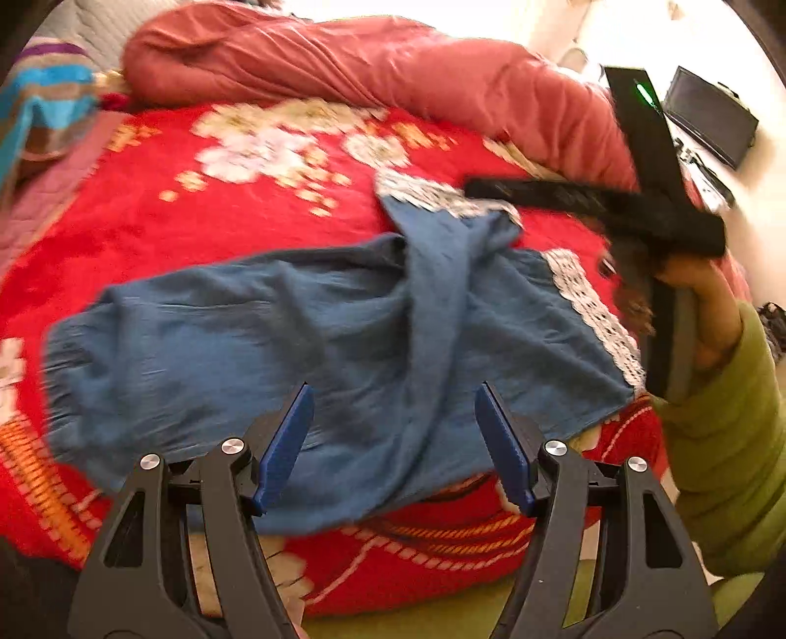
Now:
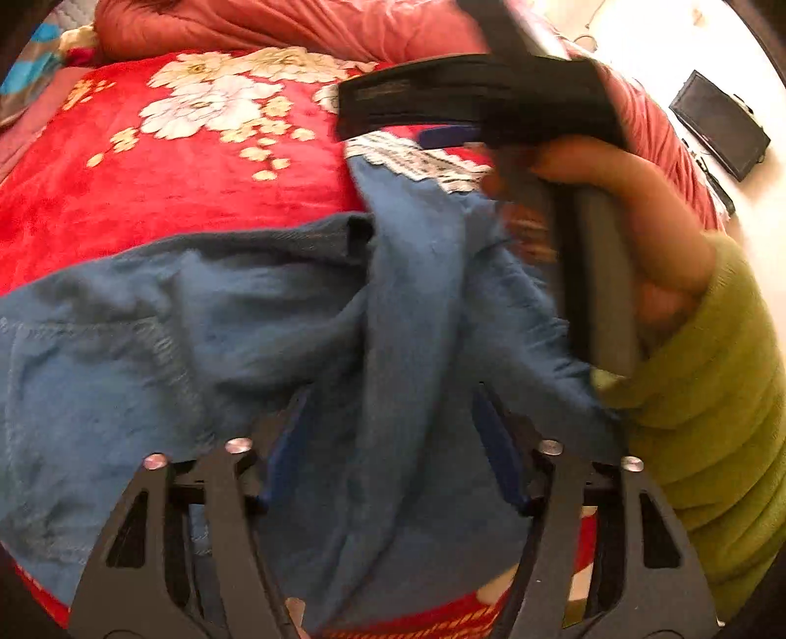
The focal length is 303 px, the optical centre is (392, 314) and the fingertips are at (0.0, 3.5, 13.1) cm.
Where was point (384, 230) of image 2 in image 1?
[414, 244]
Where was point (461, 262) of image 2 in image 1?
[467, 265]
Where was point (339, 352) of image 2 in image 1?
[390, 317]
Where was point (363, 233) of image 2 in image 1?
[400, 247]
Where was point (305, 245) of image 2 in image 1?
[361, 256]
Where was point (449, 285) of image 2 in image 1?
[460, 280]
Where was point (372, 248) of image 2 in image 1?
[406, 255]
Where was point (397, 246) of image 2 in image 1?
[423, 254]
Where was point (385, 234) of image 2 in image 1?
[415, 247]
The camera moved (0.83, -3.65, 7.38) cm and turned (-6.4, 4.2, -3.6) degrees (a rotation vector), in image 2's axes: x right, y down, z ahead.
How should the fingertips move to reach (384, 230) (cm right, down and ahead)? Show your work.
Same point in image 1: (414, 244)
Lens distortion: small
Corrected for the turn = (414, 244) rotated by (6.4, -4.2, 3.6) degrees = (398, 208)
Parallax in y = 208 - 230 = -22 px
Pixels from centre = 208 - 314 = -106 px
Depth = (focal length * move down - pixels from centre * move ahead) / parallax = (303 * (-3.65) - (-106) * 7.38) / (-22) = (-1105.95 - (-782.28)) / (-22) = -323.67 / (-22) = 14.7 cm
Right of the camera = (x - centre x) * depth / focal length = (384 - 392) * 14.7 / 303 = -0.4 cm
Down from the camera = (y - centre y) * depth / focal length = (230 - 314) * 14.7 / 303 = -4.1 cm
Offset = (right, down, depth) - fingertips = (-0.4, -4.1, 14.7) - (0.0, 3.5, 13.1) = (-0.4, -7.6, 1.6) cm
Is that point where the fingertips would close? no
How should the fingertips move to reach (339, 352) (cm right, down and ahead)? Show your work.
Same point in image 1: (390, 317)
Lens distortion: small
Corrected for the turn = (390, 317) rotated by (6.4, -4.2, 3.6) degrees = (369, 282)
Parallax in y = 282 - 352 = -70 px
Pixels from centre = 282 - 314 = -32 px
Depth = (focal length * move down - pixels from centre * move ahead) / parallax = (303 * (-3.65) - (-32) * 7.38) / (-70) = (-1105.95 - (-236.16)) / (-70) = -869.79 / (-70) = 12.4 cm
Right of the camera = (x - centre x) * depth / focal length = (339 - 392) * 12.4 / 303 = -2.2 cm
Down from the camera = (y - centre y) * depth / focal length = (352 - 314) * 12.4 / 303 = 1.6 cm
Offset = (right, down, depth) - fingertips = (-2.2, 1.6, 12.4) - (0.0, 3.5, 13.1) = (-2.2, -1.9, -0.7) cm
Is that point where the fingertips would close? no
